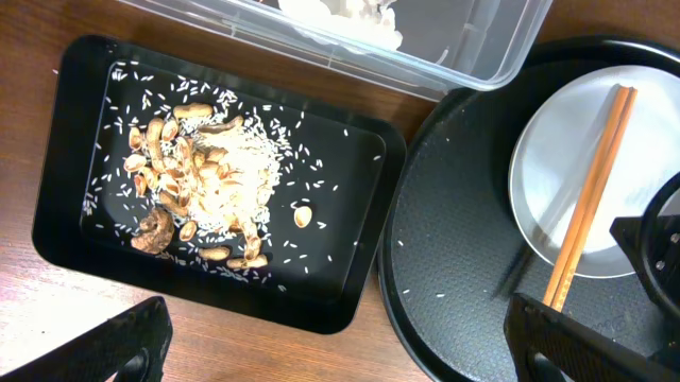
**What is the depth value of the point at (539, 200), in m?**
~0.320 metres.

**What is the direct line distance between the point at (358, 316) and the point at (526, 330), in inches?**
~10.6 inches.

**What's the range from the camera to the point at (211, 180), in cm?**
~30.1 centimetres.

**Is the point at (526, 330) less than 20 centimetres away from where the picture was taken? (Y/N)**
Y.

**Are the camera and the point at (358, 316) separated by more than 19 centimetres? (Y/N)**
Y.

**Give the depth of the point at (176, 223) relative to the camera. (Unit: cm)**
~31.3 centimetres.

